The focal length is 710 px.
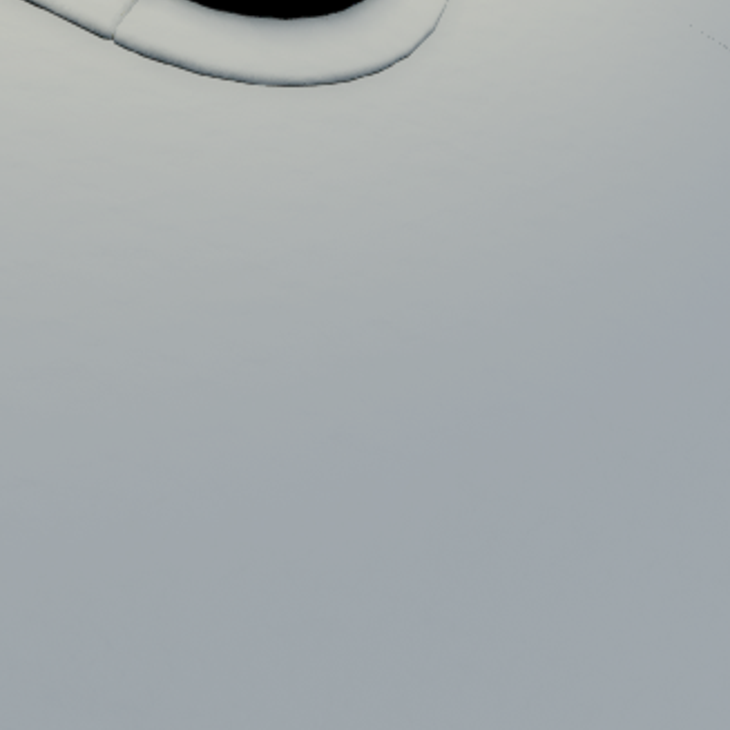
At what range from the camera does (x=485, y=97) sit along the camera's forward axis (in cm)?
443

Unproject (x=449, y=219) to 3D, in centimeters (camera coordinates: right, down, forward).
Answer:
(49, -80, 396)

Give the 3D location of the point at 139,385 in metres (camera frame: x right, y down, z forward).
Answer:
(-0.92, 0.09, 3.12)

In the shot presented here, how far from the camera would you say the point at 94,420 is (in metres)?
3.01

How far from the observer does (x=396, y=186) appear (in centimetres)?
394

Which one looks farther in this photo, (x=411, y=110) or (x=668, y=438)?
(x=411, y=110)

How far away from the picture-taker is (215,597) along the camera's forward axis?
2.88 metres

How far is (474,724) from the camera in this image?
9.67ft

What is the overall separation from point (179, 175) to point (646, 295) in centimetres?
270

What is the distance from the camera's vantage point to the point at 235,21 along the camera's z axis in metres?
3.96

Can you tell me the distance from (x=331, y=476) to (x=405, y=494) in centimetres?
35

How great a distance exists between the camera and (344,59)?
408 centimetres

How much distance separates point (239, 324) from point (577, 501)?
6.10 feet

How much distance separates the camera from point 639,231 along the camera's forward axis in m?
4.38

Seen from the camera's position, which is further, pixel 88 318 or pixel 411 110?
pixel 411 110

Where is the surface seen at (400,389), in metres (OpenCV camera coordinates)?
(0.19, 0.12, 3.47)

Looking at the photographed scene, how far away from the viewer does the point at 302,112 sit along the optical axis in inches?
155

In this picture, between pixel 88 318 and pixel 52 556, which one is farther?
pixel 88 318

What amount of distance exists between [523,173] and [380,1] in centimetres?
133

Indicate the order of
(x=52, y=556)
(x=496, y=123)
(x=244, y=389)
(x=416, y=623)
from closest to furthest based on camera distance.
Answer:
(x=52, y=556)
(x=416, y=623)
(x=244, y=389)
(x=496, y=123)

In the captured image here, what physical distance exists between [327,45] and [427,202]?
41.0 inches

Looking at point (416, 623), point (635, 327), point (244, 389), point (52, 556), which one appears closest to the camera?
point (52, 556)

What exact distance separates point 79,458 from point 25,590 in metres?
0.51
